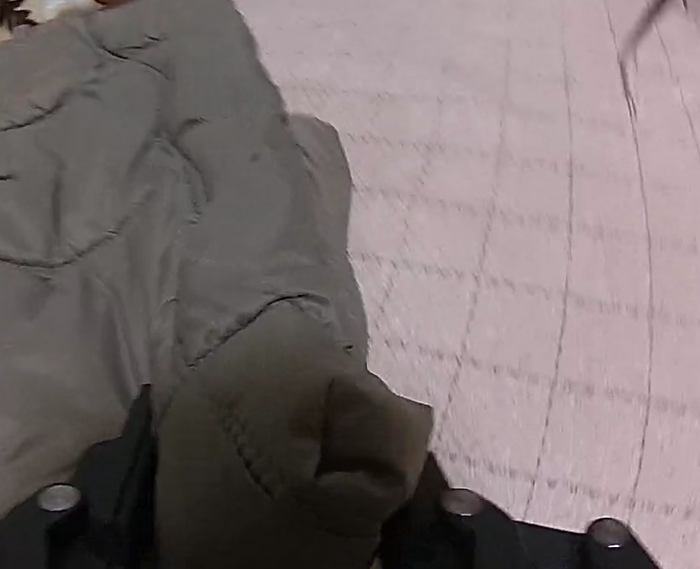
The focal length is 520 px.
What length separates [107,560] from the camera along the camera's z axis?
0.214ft

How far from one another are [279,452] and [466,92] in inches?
9.19

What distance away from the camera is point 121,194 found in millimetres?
145

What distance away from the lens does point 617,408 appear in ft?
0.512

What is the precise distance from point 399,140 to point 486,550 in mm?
211

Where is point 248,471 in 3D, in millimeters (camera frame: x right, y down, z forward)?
(-16, 31, 80)

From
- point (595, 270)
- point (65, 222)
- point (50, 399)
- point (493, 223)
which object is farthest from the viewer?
point (493, 223)

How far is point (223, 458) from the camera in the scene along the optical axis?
0.081 meters

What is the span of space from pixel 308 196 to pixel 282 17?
0.287m

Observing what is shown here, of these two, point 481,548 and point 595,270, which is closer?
point 481,548

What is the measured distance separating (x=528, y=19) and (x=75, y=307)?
310 millimetres

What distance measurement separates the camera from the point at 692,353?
0.515ft

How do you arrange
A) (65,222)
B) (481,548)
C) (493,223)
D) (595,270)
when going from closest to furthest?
(481,548), (65,222), (595,270), (493,223)

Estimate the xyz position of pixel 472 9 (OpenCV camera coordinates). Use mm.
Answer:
(90, -181, 307)

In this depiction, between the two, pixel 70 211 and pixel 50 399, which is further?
pixel 70 211

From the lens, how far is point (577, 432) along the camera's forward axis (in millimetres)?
155

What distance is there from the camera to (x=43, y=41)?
207mm

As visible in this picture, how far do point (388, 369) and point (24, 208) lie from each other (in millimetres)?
139

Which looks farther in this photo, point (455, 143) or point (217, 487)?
point (455, 143)

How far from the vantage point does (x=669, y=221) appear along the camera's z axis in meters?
0.189

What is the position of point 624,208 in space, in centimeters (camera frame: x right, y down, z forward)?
(12.0, -3.1, 19.9)

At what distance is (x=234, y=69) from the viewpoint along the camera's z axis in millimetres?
171

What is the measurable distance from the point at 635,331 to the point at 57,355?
0.187 metres
